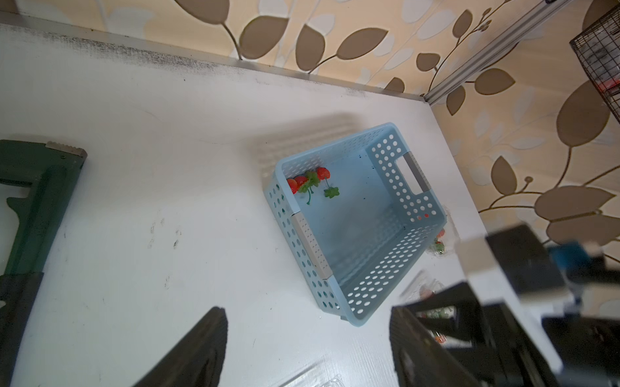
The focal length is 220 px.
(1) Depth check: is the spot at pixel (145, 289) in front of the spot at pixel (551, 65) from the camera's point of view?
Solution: yes
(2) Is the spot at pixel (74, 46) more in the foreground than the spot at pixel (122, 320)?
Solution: no
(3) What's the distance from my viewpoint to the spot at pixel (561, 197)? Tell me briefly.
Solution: Roughly 572 mm from the viewpoint.
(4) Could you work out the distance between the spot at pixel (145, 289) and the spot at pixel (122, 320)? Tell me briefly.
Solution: Best guess: 29 mm.
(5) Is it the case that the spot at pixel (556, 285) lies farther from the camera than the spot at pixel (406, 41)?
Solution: no
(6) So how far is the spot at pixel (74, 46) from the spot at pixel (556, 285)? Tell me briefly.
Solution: Looks like 538 mm.
